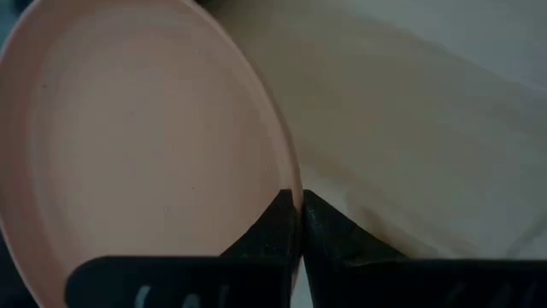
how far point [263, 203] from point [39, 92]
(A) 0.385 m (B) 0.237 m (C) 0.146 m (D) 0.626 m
(C) 0.146 m
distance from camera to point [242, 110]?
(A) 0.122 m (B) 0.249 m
(A) 0.122 m
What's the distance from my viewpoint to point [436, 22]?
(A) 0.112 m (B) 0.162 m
(B) 0.162 m
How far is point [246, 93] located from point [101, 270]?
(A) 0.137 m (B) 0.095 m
(B) 0.095 m
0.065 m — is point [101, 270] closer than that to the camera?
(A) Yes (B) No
(A) Yes
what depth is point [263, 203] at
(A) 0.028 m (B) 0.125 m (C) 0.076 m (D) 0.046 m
(B) 0.125 m
